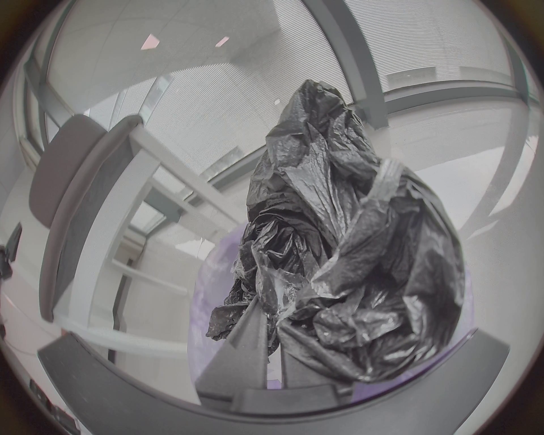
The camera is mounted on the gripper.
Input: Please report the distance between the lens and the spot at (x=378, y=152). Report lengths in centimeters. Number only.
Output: 37.7
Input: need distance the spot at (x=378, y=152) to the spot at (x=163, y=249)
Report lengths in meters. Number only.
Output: 1.480
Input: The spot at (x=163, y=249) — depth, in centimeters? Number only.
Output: 104.3
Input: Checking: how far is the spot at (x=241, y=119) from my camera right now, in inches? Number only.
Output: 23.9
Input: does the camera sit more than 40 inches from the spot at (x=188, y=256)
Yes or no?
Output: no
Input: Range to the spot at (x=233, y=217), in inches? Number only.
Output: 11.6
